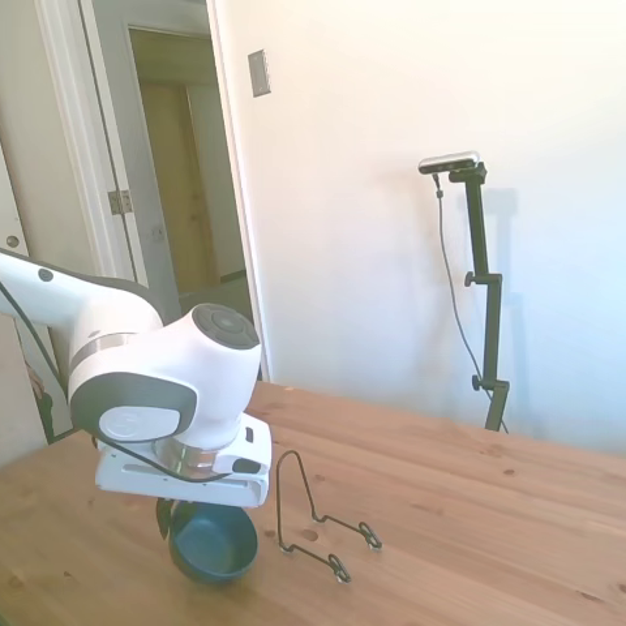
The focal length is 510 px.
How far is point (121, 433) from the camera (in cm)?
45.7
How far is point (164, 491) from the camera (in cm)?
59.0
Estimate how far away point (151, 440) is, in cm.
47.0
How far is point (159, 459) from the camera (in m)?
0.56
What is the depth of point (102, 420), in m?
0.44
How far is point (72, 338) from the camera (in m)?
0.50
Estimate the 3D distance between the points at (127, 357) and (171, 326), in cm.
4.9
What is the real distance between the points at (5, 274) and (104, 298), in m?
0.09
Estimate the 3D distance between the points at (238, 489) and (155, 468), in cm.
9.8
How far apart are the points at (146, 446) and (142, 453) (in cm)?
0.8
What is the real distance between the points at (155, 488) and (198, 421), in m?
0.14
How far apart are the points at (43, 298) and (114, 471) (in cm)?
20.9
